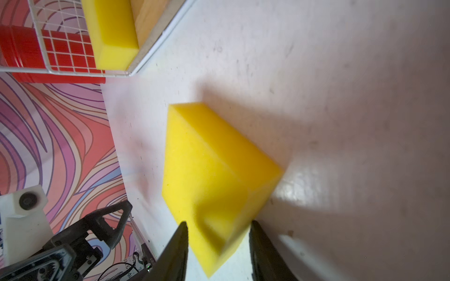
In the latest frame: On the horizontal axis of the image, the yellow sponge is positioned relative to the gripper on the left.
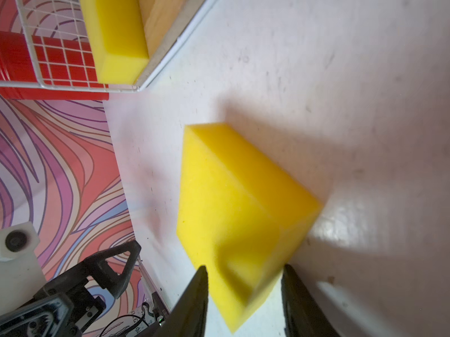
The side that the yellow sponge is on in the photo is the left.
